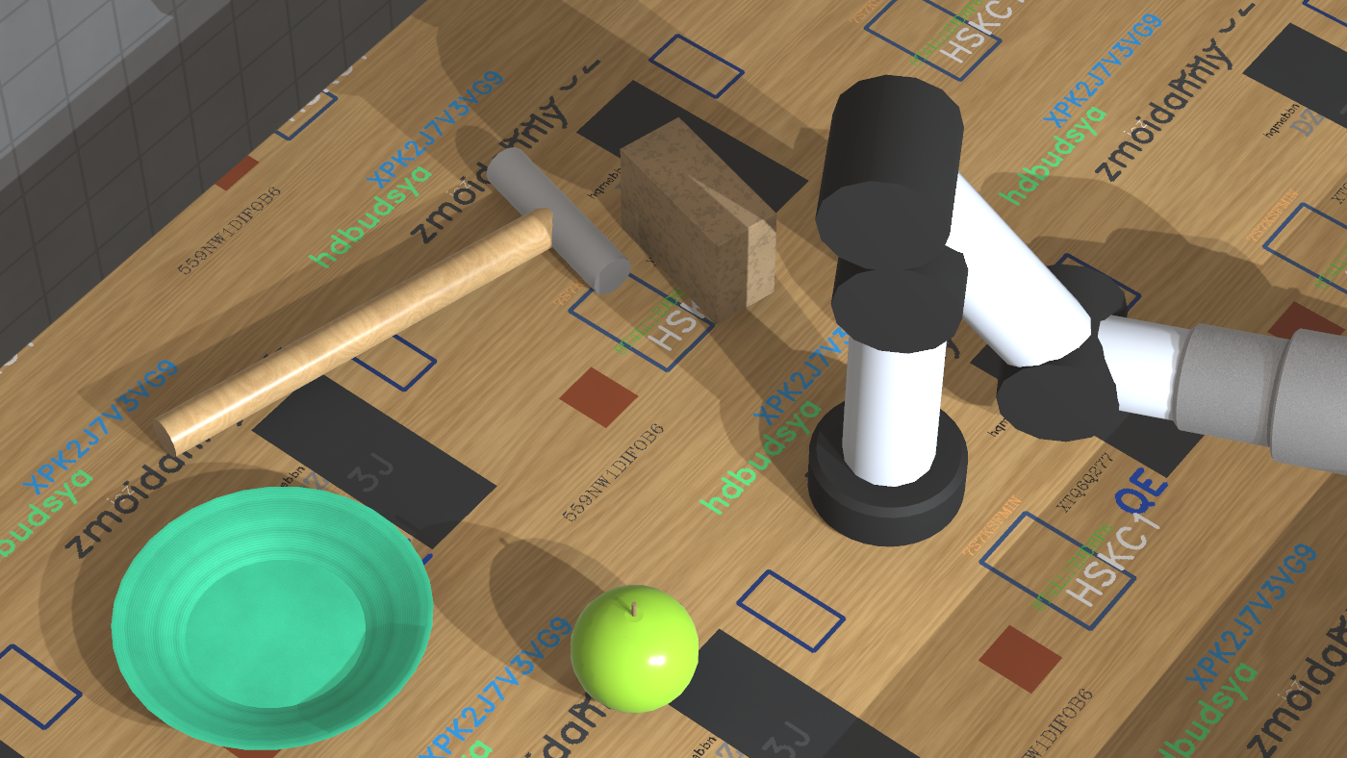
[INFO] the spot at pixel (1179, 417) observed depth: 1.93 m.
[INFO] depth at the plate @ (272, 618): 1.93 m.
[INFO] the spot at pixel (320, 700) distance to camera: 1.89 m.
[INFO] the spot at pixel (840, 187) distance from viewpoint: 1.75 m.
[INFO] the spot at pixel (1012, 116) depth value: 2.17 m.
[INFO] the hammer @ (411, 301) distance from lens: 2.04 m.
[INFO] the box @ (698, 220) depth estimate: 2.02 m.
